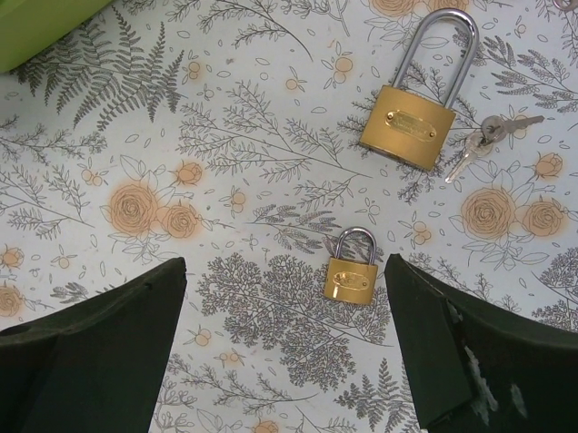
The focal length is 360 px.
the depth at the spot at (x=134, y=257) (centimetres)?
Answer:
29.3
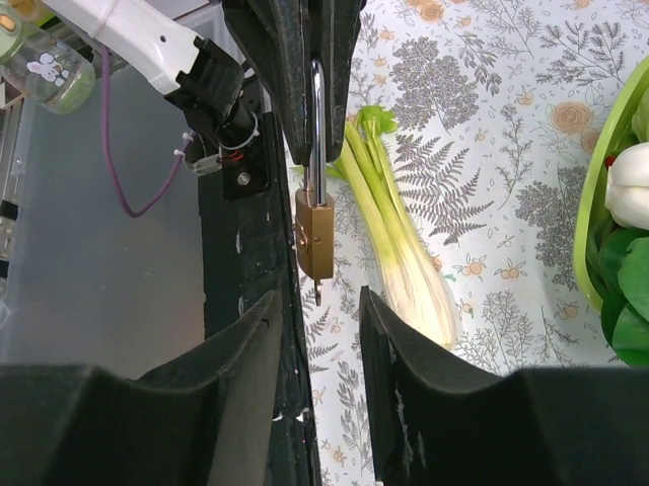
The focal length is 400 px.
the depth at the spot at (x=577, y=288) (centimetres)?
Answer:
37.7
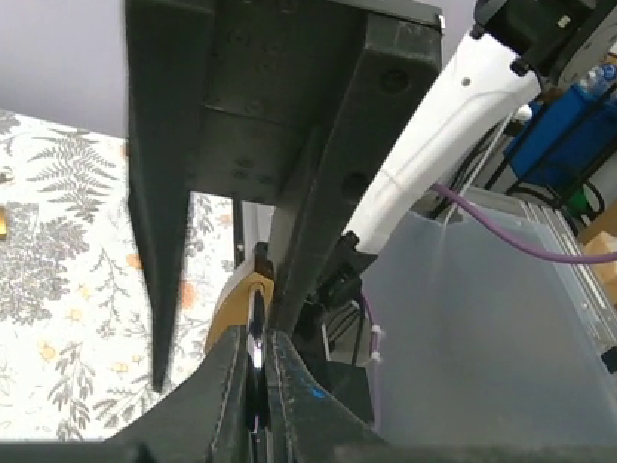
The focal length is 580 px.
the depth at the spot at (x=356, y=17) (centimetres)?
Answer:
15.0
